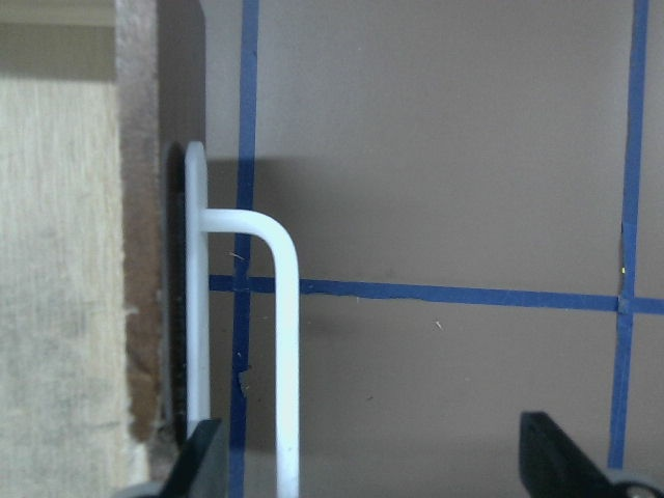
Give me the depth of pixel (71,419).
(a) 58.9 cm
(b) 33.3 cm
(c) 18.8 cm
c
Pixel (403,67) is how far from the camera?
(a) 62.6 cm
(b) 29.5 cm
b
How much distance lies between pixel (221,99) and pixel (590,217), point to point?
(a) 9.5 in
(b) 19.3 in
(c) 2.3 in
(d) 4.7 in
a
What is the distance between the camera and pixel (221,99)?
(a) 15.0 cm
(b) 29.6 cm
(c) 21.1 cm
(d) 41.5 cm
b
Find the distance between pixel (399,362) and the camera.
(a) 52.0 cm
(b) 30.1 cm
b
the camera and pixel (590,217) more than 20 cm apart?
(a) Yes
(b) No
a
